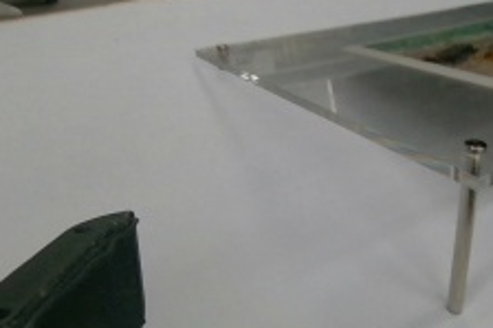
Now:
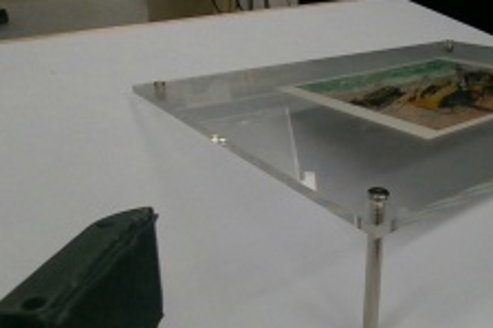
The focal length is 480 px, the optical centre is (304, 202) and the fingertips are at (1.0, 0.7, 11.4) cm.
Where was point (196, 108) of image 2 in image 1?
[262, 70]
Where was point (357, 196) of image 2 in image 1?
[451, 149]
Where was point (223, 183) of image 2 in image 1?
[293, 145]
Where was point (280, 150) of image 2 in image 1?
[359, 108]
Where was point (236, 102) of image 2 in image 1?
[304, 63]
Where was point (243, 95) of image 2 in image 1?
[309, 56]
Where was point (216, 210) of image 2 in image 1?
[289, 172]
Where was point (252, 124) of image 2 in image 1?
[324, 83]
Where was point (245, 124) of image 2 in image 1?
[318, 83]
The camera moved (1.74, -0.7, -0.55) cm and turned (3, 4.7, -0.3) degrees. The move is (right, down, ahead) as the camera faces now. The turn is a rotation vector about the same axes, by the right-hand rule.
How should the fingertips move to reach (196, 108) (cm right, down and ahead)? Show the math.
In image 1: (262, 70)
Lens distortion: small
Corrected for the turn = (262, 70) rotated by (-3, -4.7, 0.3) degrees = (223, 95)
Shift in x = 223 - 196 = 27 px
Pixels from centre = 223 - 304 = -81 px
Depth = (focal length * move right - pixels from centre * move ahead) / shift = (480 * 1.74 - (-81) * (-0.55)) / 27 = (835.2 - 44.55) / 27 = 790.65 / 27 = 29.3 cm
Right of the camera = (x - centre x) * depth / focal length = (196 - 304) * 29.3 / 480 = -6.6 cm
Down from the camera = (y - centre y) * depth / focal length = (108 - 202) * 29.3 / 480 = -5.7 cm
From the fingertips = (right, down, depth) - fingertips = (-6.6, -5.7, 29.3) - (1.0, 0.7, 11.4) = (-7.6, -6.4, 17.9) cm
If I closed now, would that point be between the fingertips? no
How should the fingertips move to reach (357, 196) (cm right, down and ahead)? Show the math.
In image 1: (451, 149)
Lens distortion: small
Corrected for the turn = (451, 149) rotated by (-3, -4.7, 0.3) degrees = (409, 176)
Shift in x = 409 - 357 = 52 px
Pixels from centre = 409 - 304 = 105 px
Depth = (focal length * move right - pixels from centre * move ahead) / shift = (480 * 1.74 - 105 * (-0.55)) / 52 = (835.2 - (-57.75)) / 52 = 892.95 / 52 = 17.2 cm
Right of the camera = (x - centre x) * depth / focal length = (357 - 304) * 17.2 / 480 = 1.9 cm
Down from the camera = (y - centre y) * depth / focal length = (196 - 202) * 17.2 / 480 = -0.2 cm
From the fingertips = (right, down, depth) - fingertips = (1.9, -0.2, 17.2) - (1.0, 0.7, 11.4) = (0.9, -0.9, 5.8) cm
If I closed now, would that point be between the fingertips? no
